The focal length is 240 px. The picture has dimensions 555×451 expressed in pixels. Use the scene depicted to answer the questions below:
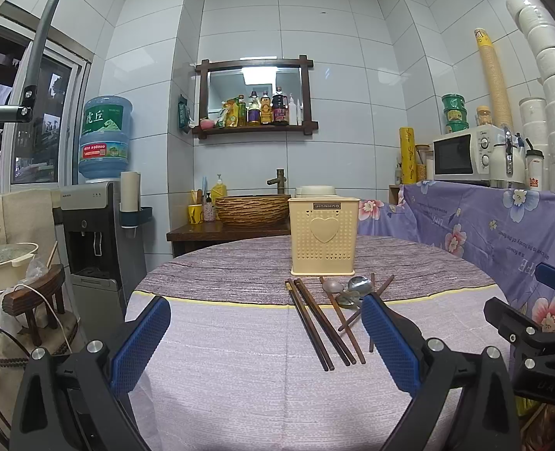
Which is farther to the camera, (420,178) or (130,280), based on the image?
(420,178)

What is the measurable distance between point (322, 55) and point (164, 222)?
1.48 m

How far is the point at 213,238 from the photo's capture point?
1.01m

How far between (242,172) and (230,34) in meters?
1.07

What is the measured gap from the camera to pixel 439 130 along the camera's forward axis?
1.08 m

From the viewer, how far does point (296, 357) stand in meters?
0.23

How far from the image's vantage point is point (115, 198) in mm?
804

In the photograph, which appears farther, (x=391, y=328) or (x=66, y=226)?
(x=66, y=226)

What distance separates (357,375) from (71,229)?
1.15 m

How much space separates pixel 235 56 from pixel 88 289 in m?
1.65

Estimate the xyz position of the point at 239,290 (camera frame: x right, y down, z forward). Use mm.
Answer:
(-68, 116, 413)

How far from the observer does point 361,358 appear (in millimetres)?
216

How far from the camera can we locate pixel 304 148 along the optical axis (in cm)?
143.0

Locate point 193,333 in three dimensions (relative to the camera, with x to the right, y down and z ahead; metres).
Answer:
(-0.107, 0.140, 0.274)

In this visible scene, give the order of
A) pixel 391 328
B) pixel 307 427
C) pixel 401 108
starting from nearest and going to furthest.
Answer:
pixel 391 328 < pixel 307 427 < pixel 401 108

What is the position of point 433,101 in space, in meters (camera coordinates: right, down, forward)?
(0.962, -0.750, 1.071)

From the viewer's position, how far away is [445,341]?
0.21 meters

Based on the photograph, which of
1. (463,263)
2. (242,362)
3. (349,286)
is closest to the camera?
(242,362)

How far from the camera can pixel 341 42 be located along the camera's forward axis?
4.304 ft

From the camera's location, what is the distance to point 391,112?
4.603 ft

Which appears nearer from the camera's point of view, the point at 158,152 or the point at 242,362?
the point at 242,362

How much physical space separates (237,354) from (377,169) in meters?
1.51

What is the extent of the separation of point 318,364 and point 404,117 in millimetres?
1743
